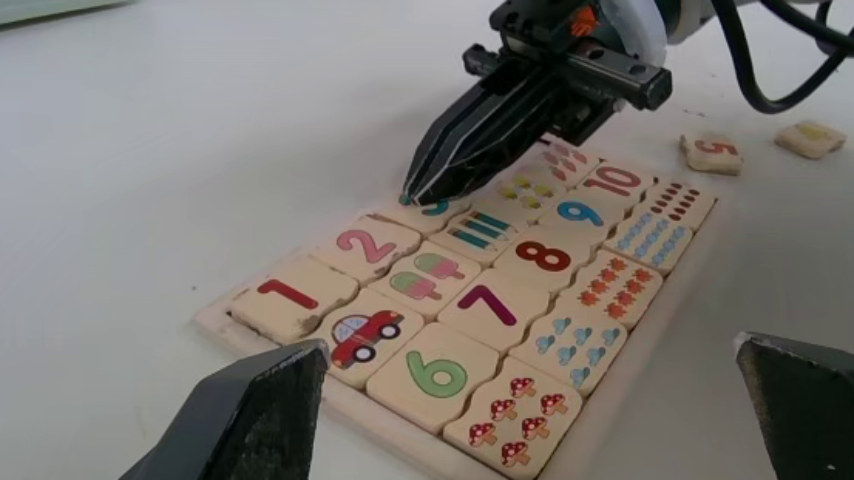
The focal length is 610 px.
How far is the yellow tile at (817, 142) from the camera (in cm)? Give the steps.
True size ≈ 3.2 cm
Endpoints: (782, 128), (838, 151)
Size in pixels = √((838 - 782)² + (151 - 128)²) = 61 px
Distance from the camera = focal length × true size / size in pixels = 610 × 3.2 / 61 = 32.0 cm
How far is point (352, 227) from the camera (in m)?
0.23
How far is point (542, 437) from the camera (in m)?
0.17
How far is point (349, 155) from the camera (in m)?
0.28
